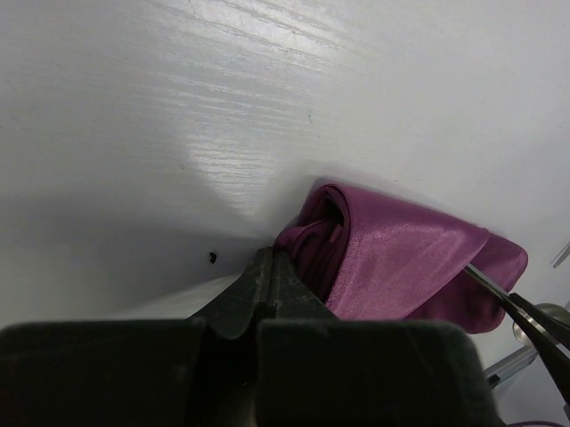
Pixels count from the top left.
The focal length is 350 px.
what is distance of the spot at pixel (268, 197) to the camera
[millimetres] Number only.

136

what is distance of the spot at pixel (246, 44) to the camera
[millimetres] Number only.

102

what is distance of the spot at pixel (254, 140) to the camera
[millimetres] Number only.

120

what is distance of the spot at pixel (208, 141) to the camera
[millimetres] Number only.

111

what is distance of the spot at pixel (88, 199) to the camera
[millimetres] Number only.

100

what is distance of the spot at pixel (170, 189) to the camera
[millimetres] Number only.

112

